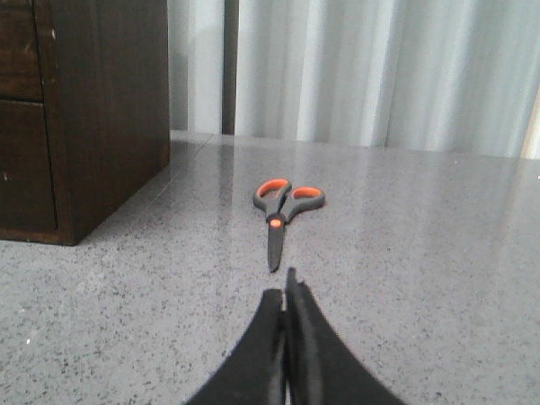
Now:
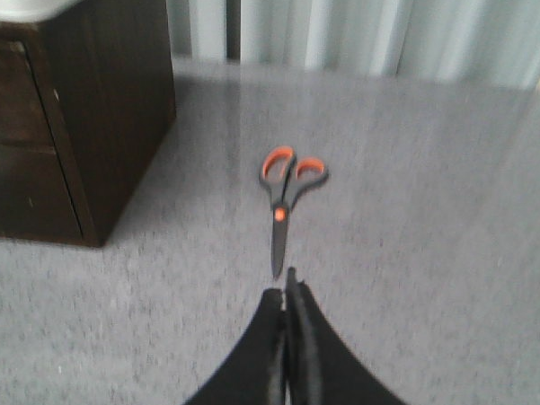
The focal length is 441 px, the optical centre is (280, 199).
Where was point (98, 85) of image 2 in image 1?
[94, 64]
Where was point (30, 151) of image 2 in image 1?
[14, 107]
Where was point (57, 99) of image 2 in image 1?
[53, 39]
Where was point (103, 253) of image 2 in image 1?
[77, 249]
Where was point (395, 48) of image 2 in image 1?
[382, 121]
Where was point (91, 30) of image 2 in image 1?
[94, 9]
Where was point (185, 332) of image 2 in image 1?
[164, 313]
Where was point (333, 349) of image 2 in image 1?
on the gripper
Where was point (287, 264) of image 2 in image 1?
[285, 262]
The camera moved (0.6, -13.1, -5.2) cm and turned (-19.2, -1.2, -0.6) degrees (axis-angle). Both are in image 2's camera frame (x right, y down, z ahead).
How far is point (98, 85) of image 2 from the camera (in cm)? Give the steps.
Match in image 1: (94, 64)
Lens distortion: small
With the camera's turn undone = (94, 64) rotated by (19.2, 1.2, 0.6) degrees = (74, -124)
Parallax in y = -124 - 85 = -209 px
Pixels from centre = -124 - 199 = -323 px
Depth = (focal length × move down - pixels from centre × move ahead) / parallax = (441 × (-13.1) - (-323) × (-5.2)) / (-209) = (-5777.1 - 1679.6) / (-209) = -7456.7 / (-209) = 35.7 cm
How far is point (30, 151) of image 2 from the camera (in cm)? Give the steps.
Match in image 1: (14, 107)
Lens distortion: small
With the camera's turn undone = (14, 107) rotated by (19.2, 1.2, 0.6) degrees = (-8, -67)
Parallax in y = -67 - 151 = -218 px
Pixels from centre = -67 - 199 = -266 px
Depth = (focal length × move down - pixels from centre × move ahead) / parallax = (441 × (-13.1) - (-266) × (-5.2)) / (-218) = (-5777.1 - 1383.2) / (-218) = -7160.3 / (-218) = 32.8 cm
